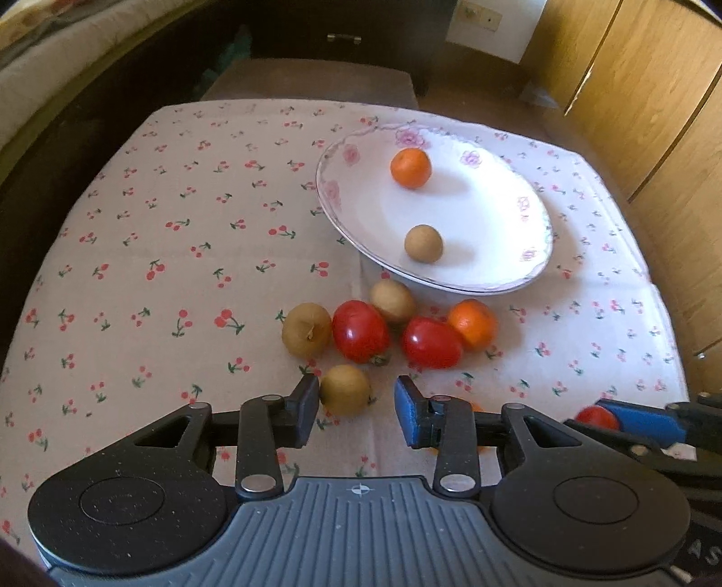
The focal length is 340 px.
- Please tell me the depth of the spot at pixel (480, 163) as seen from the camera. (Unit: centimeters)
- Roughly 27.6 cm
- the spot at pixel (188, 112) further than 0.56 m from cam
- No
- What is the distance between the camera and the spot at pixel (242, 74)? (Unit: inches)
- Roughly 14.4 in
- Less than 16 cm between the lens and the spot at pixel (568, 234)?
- No
